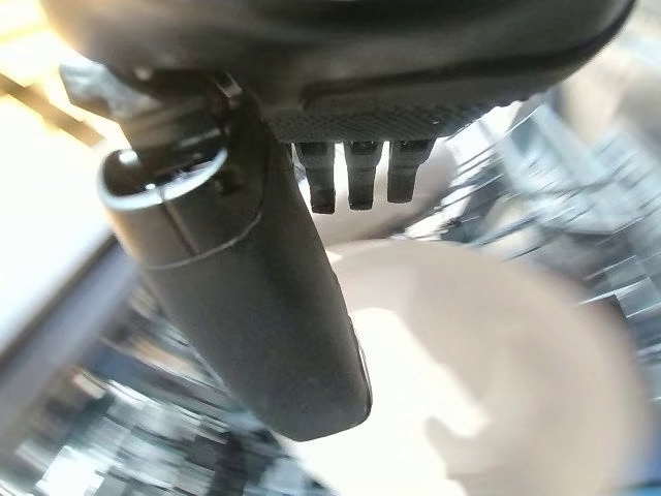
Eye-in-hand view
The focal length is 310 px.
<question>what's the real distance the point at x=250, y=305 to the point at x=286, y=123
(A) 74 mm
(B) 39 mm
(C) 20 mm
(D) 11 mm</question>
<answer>(B)</answer>
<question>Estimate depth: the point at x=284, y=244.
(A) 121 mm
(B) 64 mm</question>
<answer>(B)</answer>
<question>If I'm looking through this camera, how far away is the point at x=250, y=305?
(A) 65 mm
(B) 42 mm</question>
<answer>(A)</answer>
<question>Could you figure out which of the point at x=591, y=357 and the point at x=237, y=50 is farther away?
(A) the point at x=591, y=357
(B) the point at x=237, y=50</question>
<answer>(A)</answer>
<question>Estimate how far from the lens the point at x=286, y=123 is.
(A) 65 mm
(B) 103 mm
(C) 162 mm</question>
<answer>(A)</answer>
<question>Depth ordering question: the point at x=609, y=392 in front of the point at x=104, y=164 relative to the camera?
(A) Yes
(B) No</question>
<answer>(B)</answer>
